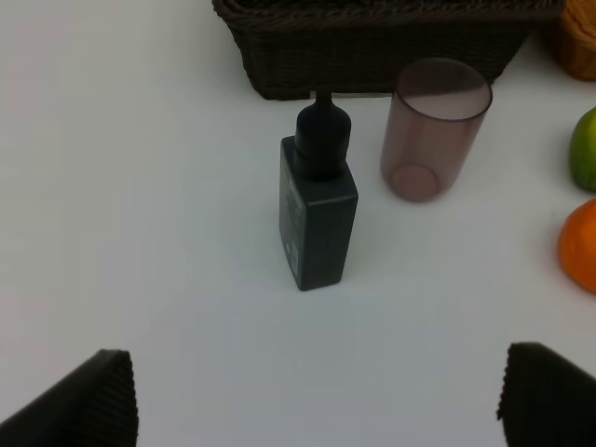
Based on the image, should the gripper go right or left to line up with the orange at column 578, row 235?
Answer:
right
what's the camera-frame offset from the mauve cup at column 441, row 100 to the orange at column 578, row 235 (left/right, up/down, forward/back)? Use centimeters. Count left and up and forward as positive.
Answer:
[-9.4, -9.8, -1.1]
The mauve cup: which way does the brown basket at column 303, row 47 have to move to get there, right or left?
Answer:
right
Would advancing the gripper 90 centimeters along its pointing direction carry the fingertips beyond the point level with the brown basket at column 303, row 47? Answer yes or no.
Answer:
yes
